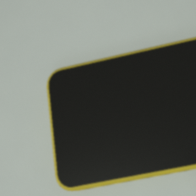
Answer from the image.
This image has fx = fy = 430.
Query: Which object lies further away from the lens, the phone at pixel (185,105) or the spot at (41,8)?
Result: The farther one is the spot at (41,8).
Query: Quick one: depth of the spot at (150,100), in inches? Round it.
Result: Approximately 10 in.
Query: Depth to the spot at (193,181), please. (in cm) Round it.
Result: Around 23 cm.
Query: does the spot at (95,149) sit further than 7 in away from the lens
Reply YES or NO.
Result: YES
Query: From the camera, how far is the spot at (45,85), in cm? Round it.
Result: 27 cm, roughly.
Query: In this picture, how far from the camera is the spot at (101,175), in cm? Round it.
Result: That's 24 cm.
